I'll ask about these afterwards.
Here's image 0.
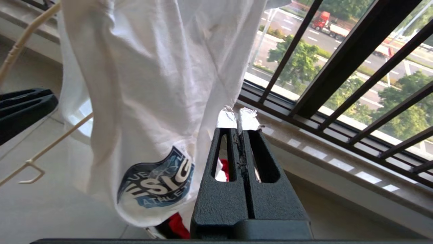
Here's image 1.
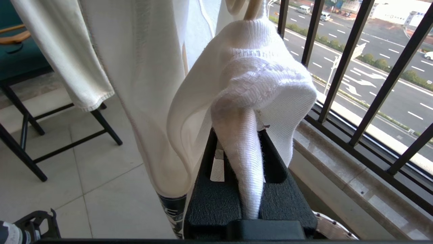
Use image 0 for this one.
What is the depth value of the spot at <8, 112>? The spot at <8, 112> appears at a camera distance of 16.8 centimetres.
